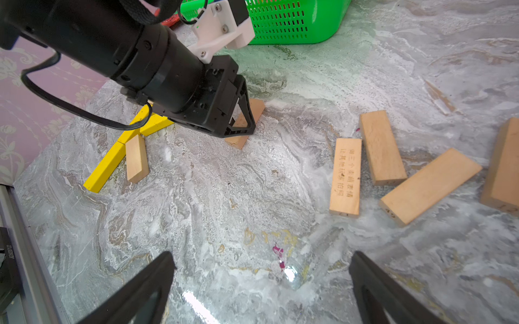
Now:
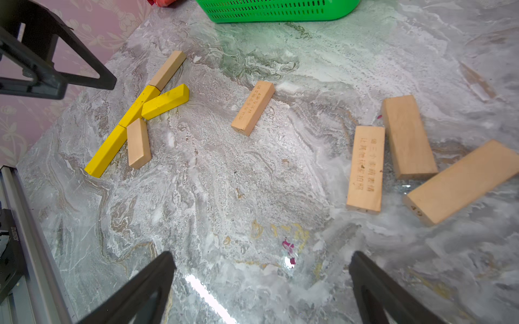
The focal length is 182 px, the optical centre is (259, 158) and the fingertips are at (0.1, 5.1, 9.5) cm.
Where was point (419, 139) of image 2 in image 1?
[391, 149]
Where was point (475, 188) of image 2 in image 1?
[438, 191]
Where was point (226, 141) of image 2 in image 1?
[220, 155]
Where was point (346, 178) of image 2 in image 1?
[329, 186]
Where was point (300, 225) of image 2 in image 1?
[288, 231]
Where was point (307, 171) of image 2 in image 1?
[294, 180]
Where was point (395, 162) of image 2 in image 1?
[371, 170]
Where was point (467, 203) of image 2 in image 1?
[433, 204]
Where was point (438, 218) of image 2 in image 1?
[408, 219]
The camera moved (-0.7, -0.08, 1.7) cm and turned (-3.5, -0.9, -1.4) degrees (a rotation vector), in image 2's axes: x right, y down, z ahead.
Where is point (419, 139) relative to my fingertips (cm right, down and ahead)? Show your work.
Same point in image 1: (391, 149)
Lens distortion: small
Corrected for the turn = (391, 149) rotated by (3.5, 0.9, 1.4) degrees = (396, 141)
Shift in x = 396 - 419 = -23 px
Pixels from centre = 396 - 259 = 137 px
Depth = (focal length * move right - pixels from centre * move ahead) / shift = (182 * (-0.7) - 137 * 1.7) / (-23) = (-127.4 - 232.9) / (-23) = -360.3 / (-23) = 15.7 cm
Right of the camera = (x - centre x) * depth / focal length = (419 - 259) * 15.7 / 182 = 13.8 cm
Down from the camera = (y - centre y) * depth / focal length = (139 - 158) * 15.7 / 182 = -1.6 cm
From the fingertips = (right, down, depth) - fingertips = (13.8, -1.6, 15.7) - (0.1, 5.1, 9.5) = (13.7, -6.7, 6.2) cm
Would closing now pinch that exact spot? no
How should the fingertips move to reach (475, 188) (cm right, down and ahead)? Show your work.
Same point in image 1: (438, 191)
Lens distortion: small
Corrected for the turn = (438, 191) rotated by (3.5, 0.9, 1.4) degrees = (441, 184)
Shift in x = 441 - 475 = -34 px
Pixels from centre = 441 - 259 = 182 px
Depth = (focal length * move right - pixels from centre * move ahead) / shift = (182 * (-0.7) - 182 * 1.7) / (-34) = (-127.4 - 309.4) / (-34) = -436.8 / (-34) = 12.8 cm
Right of the camera = (x - centre x) * depth / focal length = (475 - 259) * 12.8 / 182 = 15.2 cm
Down from the camera = (y - centre y) * depth / focal length = (188 - 158) * 12.8 / 182 = 2.1 cm
From the fingertips = (right, down, depth) - fingertips = (15.2, 2.1, 12.8) - (0.1, 5.1, 9.5) = (15.1, -3.0, 3.3) cm
Would closing now pinch that exact spot? no
